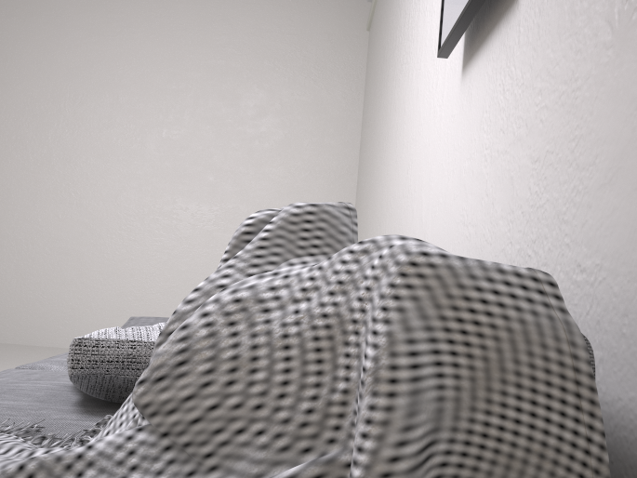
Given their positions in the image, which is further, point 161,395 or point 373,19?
point 373,19

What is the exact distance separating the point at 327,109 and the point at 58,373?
5.28 m

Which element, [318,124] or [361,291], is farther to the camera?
[318,124]

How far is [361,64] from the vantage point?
23.3ft

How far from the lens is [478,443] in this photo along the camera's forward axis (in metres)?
0.77

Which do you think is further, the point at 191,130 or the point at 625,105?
the point at 191,130

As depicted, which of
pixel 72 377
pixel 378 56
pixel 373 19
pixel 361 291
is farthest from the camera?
pixel 373 19

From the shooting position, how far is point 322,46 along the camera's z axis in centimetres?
711

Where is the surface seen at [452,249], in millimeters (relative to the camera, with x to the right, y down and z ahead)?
(345, 28, 2124)

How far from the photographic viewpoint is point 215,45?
7.09m

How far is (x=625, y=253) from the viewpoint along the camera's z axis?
38.0 inches

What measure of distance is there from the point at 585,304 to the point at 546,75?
46cm

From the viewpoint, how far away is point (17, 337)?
6.94 m

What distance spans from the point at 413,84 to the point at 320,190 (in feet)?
12.2

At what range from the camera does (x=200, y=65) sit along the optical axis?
708 centimetres

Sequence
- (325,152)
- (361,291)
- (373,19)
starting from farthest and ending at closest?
(325,152)
(373,19)
(361,291)

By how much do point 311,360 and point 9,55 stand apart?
6.98m

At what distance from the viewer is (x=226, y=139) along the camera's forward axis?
7051 mm

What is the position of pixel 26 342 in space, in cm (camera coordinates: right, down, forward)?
(-246, 87, 694)

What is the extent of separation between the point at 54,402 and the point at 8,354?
16.4ft

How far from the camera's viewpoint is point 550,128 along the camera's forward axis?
4.32ft

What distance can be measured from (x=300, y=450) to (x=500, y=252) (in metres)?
0.90

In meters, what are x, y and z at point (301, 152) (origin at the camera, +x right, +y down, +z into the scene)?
(-0.14, -0.74, 7.06)
